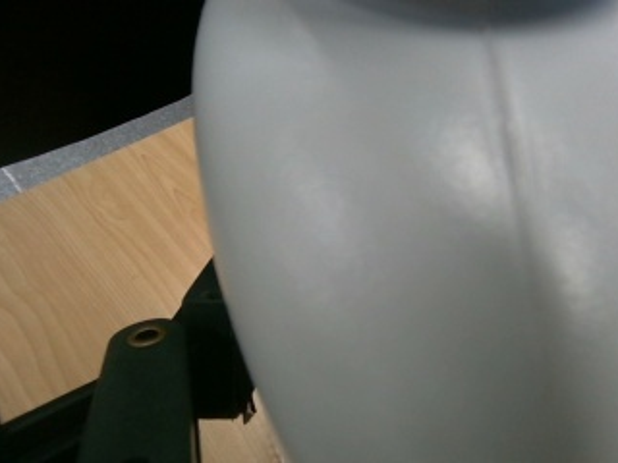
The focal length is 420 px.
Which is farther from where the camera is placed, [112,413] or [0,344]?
[0,344]

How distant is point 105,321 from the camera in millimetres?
372

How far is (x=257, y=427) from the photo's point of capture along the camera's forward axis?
0.31 metres

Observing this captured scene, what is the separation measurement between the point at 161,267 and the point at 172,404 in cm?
36.6

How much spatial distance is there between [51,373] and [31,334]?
1.72 inches

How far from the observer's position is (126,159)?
0.51 meters

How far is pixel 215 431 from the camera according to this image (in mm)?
311

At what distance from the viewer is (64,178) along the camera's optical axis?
1.603 ft

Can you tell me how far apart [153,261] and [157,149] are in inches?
6.67

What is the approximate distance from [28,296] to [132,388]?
39.6 centimetres

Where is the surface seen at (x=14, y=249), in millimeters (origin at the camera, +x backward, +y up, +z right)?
(-424, -18, -282)

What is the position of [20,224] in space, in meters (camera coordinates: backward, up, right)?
(-0.445, 0.007, -0.290)

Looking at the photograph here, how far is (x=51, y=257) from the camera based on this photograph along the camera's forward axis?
0.42 metres

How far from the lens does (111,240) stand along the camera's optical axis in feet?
1.41

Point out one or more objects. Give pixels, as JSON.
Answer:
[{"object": "white bottle", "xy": [474, 242]}]

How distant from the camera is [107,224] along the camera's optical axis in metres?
0.44

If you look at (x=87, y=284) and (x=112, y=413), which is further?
(x=87, y=284)
